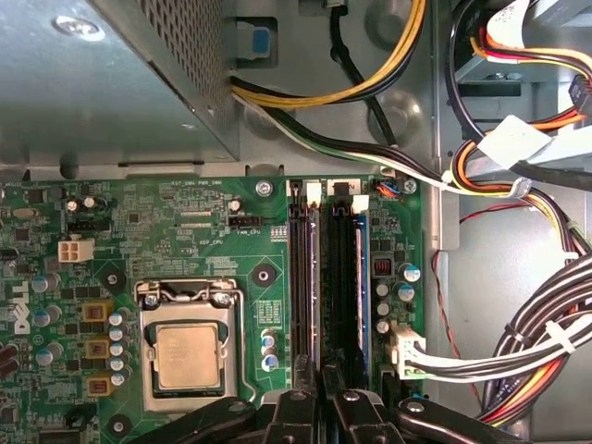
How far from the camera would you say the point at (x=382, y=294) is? I'd say 175mm.
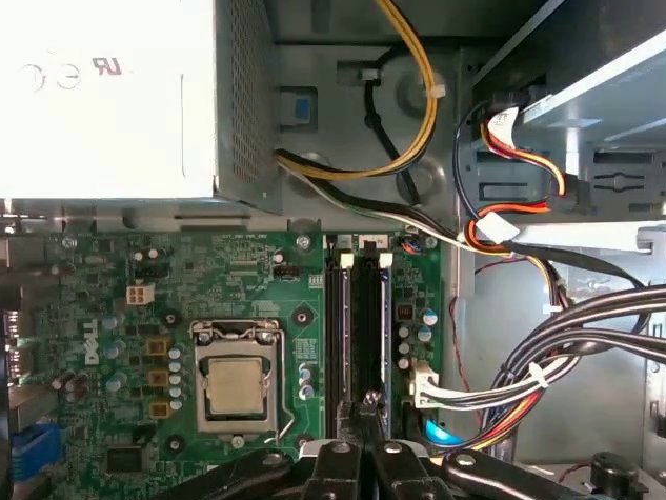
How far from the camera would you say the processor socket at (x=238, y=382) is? I'd say 237mm.
